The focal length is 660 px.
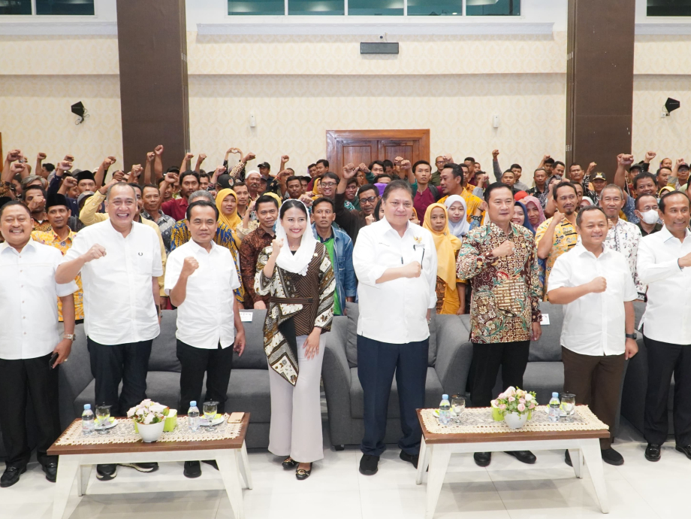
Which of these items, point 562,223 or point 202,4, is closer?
point 562,223

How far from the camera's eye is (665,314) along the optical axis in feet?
12.4

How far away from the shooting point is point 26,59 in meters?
9.49

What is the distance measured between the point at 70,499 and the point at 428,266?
227 cm

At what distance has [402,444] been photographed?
151 inches

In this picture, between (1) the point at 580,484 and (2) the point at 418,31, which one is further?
(2) the point at 418,31

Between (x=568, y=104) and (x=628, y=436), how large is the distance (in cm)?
644

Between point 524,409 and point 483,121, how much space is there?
24.3ft

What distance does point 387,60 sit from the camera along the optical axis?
967cm

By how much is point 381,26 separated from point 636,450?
24.1 feet

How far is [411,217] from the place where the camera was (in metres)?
3.75

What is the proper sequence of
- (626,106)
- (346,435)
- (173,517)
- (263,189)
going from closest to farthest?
(173,517) → (346,435) → (263,189) → (626,106)

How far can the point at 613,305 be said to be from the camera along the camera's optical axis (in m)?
3.65

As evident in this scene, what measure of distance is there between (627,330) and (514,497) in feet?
3.91

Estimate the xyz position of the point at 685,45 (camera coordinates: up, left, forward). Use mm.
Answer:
(3182, -5061, 9879)

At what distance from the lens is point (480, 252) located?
12.0 ft

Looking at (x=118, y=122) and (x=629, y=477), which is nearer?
(x=629, y=477)

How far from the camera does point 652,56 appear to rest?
9846 millimetres

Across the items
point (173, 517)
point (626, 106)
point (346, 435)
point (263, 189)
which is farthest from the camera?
point (626, 106)

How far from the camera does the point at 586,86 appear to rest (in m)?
9.38

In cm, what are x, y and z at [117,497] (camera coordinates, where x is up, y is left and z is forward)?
(-126, 121, 351)

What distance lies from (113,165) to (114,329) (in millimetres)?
6818

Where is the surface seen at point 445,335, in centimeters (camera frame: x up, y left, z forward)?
(-49, -65, 430)
